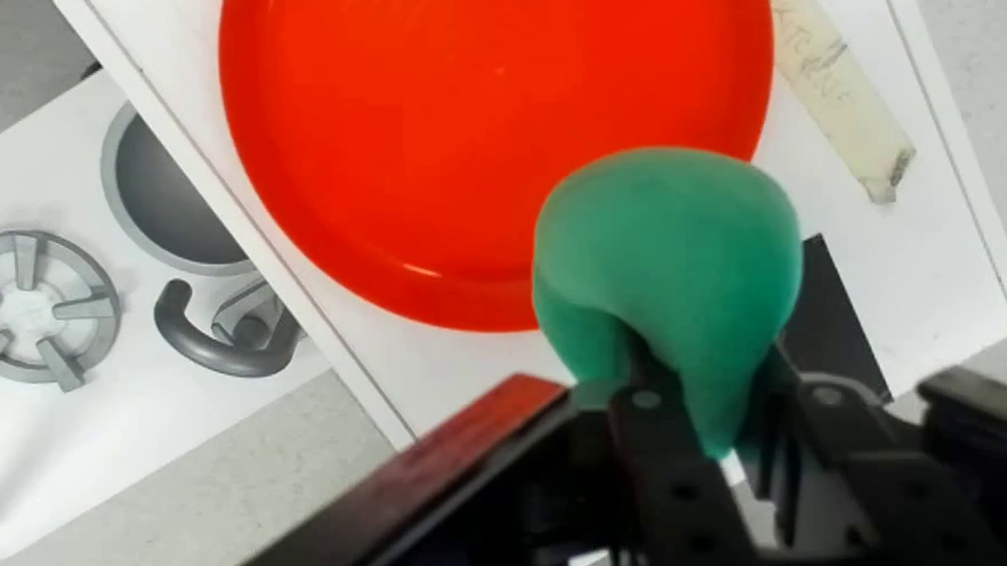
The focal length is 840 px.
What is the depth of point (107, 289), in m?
0.68
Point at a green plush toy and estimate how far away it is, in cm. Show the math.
Pixel: (668, 243)
Edge pixels: (536, 227), (777, 331)
Span in the image = sqrt((777 - 536)^2 + (331 - 227)^2) = 262 px
Actual span ≈ 5.1 cm
Depth = focal length * actual span / span in the image = 840 * 5.1 / 262 = 16.4 cm
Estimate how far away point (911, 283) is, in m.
0.34
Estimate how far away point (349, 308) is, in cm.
32.2
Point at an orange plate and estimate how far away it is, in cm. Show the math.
Pixel: (496, 23)
Edge pixels: (224, 98), (767, 98)
Span in the image = 767 - 224 = 543 px
Actual span ≈ 18.0 cm
Depth = focal length * actual span / span in the image = 840 * 18.0 / 543 = 27.8 cm
